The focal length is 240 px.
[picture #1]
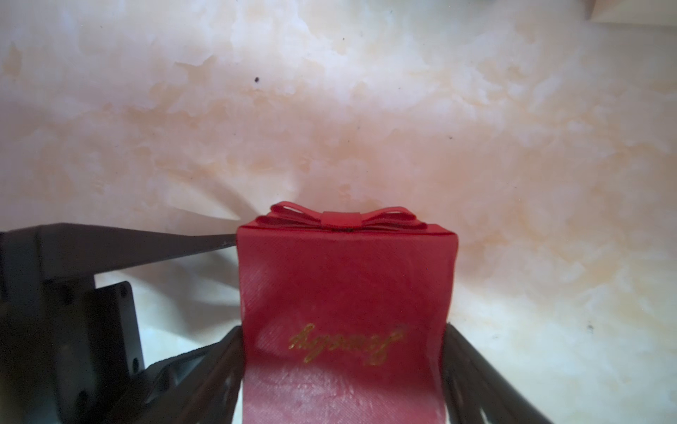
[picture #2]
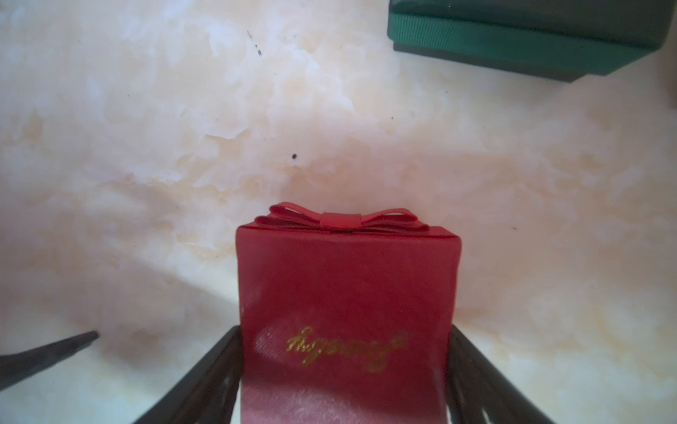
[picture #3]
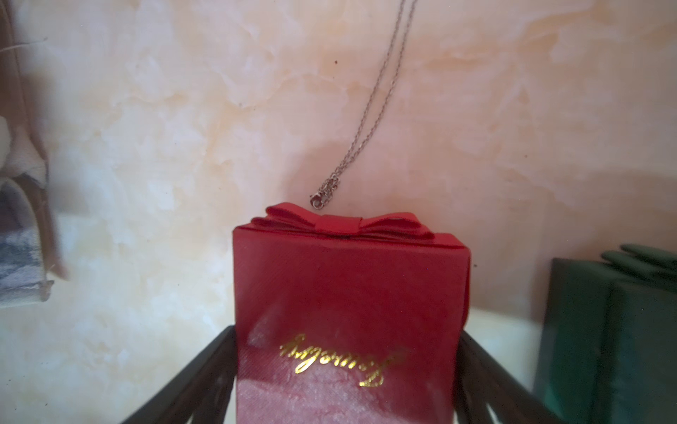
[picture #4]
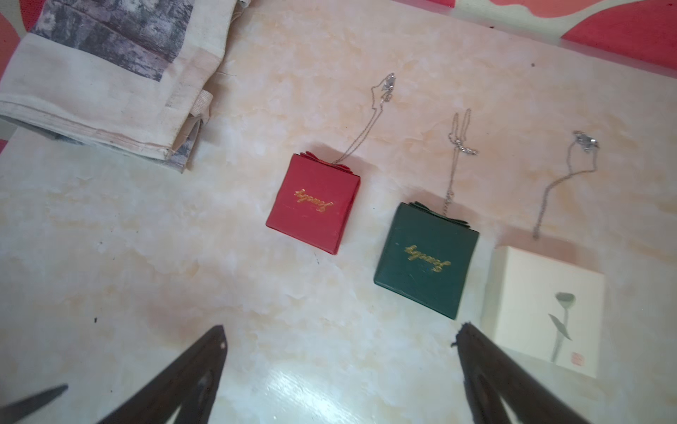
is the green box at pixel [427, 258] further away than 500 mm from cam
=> no
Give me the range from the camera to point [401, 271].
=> around 243 mm
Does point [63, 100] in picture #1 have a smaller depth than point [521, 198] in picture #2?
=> no
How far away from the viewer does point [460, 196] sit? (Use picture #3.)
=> around 108 mm
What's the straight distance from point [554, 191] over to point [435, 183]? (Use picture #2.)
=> around 54 mm
